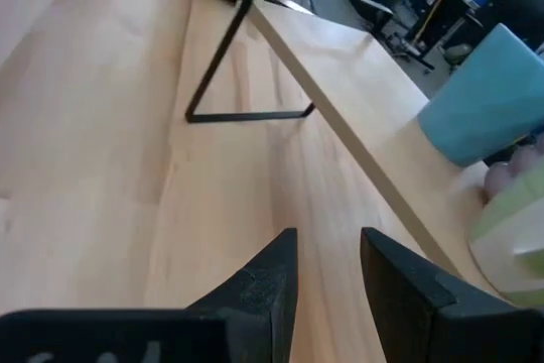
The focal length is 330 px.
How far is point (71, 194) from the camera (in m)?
0.241
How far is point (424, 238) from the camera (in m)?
0.206
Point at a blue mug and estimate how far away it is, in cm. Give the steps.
Pixel: (496, 96)
Edge pixels: (454, 71), (522, 135)
Apparent size = √((522 - 454)² + (135 - 71)²) = 93 px
Real size ≈ 7.8 cm
Depth = focal length · real size / apparent size = 330 · 7.8 / 93 = 27.7 cm
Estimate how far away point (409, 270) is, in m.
0.074
